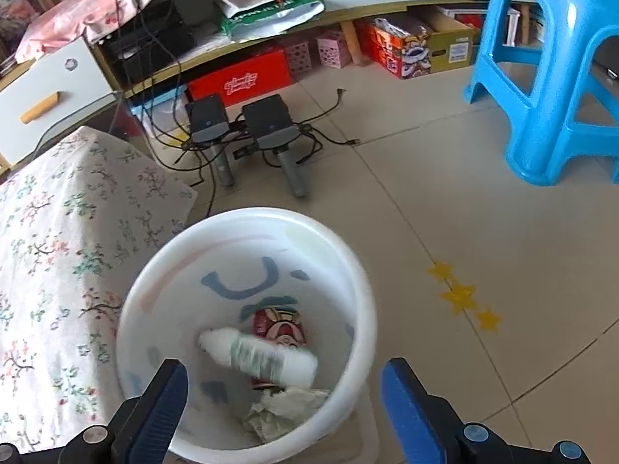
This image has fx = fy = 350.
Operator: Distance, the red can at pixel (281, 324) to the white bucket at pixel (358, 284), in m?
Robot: 0.166
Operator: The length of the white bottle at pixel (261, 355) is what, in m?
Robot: 0.115
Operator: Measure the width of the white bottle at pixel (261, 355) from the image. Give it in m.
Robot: 0.036
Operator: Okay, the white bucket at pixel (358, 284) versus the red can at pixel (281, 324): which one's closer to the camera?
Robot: white bucket
